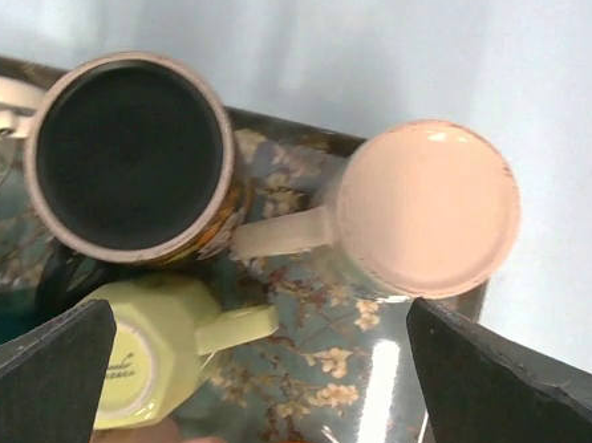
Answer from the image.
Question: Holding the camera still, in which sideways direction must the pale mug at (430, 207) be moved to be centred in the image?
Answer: left

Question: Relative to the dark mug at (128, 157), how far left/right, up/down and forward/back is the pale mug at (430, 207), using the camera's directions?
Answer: right: 13.2 centimeters / down: 2.7 centimeters / back: 3.8 centimeters

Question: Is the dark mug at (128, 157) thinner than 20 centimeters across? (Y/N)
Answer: Y

